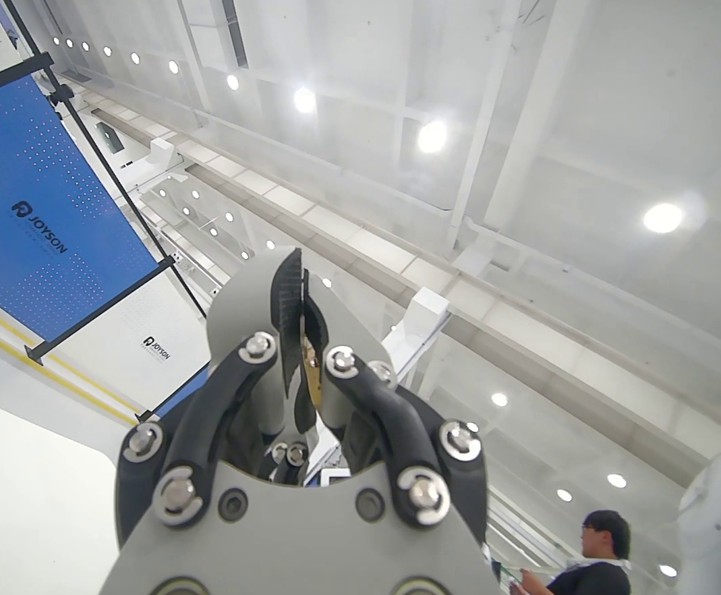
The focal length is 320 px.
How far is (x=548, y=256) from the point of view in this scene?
3.802 metres

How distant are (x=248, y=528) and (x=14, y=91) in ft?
6.149

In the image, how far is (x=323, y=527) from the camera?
6.5 cm

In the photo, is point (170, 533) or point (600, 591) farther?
point (600, 591)

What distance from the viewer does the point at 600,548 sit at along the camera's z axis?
138.5 centimetres

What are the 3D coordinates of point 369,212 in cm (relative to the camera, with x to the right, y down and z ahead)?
(15.4, -138.8, 529.8)

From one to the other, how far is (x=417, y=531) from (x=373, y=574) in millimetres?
11

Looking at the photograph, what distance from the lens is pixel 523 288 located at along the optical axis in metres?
4.308

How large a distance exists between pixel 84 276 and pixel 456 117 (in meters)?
3.556

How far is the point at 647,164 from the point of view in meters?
2.699

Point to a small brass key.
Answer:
(310, 359)

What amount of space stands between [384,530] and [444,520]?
0.039 ft

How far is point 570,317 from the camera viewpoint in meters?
4.105

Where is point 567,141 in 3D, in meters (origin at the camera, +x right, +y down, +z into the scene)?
(1.843, -1.387, 2.973)

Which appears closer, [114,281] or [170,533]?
[170,533]

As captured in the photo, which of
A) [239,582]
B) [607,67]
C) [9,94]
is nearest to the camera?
[239,582]

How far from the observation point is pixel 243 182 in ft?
17.927

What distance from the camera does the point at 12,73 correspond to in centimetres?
95.0
